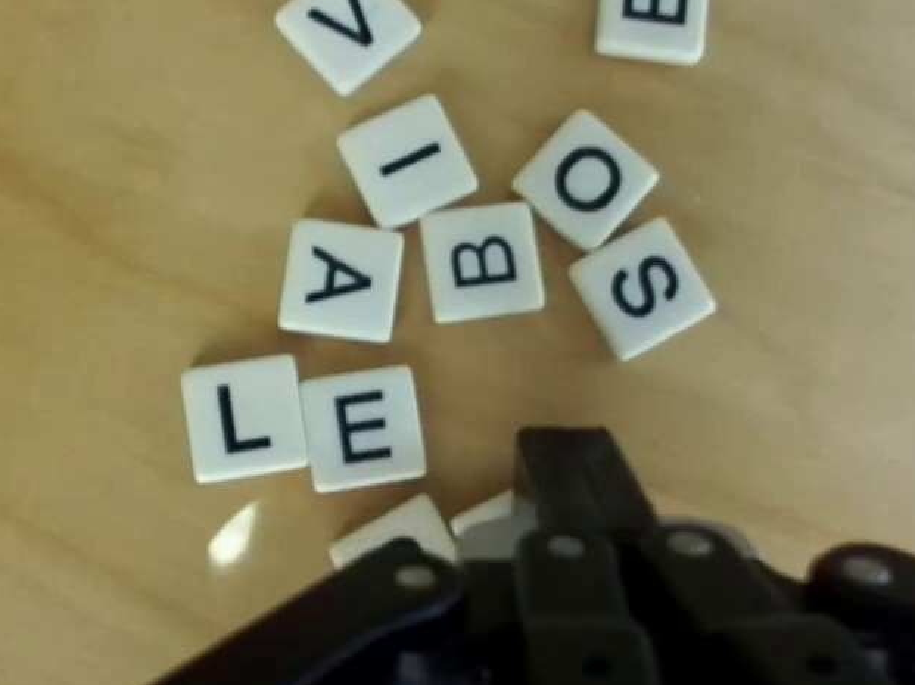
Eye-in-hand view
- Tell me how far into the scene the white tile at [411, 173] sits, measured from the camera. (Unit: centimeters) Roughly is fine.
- 18 cm
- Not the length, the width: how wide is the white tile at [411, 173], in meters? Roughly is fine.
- 0.02 m
